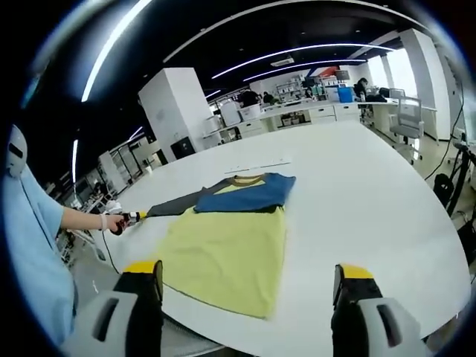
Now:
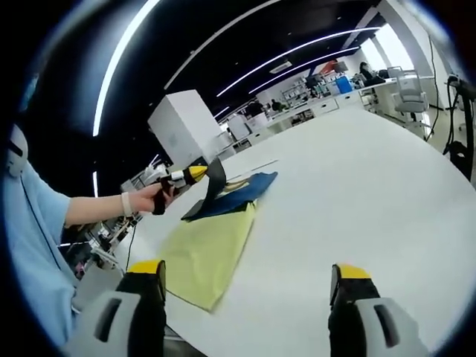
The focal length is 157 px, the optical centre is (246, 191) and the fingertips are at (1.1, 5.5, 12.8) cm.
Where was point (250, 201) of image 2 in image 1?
[278, 204]
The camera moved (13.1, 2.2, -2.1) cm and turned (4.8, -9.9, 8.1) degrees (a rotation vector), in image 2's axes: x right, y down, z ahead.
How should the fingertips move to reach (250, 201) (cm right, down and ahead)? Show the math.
In image 1: (278, 204)
Lens distortion: small
Corrected for the turn = (278, 204) rotated by (-4.8, 9.9, -8.1) degrees = (311, 211)
Disparity in x = 311 - 250 = 61 px
Pixels from centre = 311 - 246 = 65 px
Depth = (focal length * move right - pixels from centre * move ahead) / disparity = (157 * 13.1 - 65 * (-2.1)) / 61 = (2056.7 - (-136.5)) / 61 = 2193.2 / 61 = 36.0 cm
Right of the camera = (x - centre x) * depth / focal length = (250 - 246) * 36.0 / 157 = 0.9 cm
Down from the camera = (y - centre y) * depth / focal length = (201 - 191) * 36.0 / 157 = 2.3 cm
Offset = (right, down, depth) - fingertips = (0.9, 2.3, 36.0) - (1.1, 5.5, 12.8) = (-0.2, -3.2, 23.2) cm
Between the fingers? no
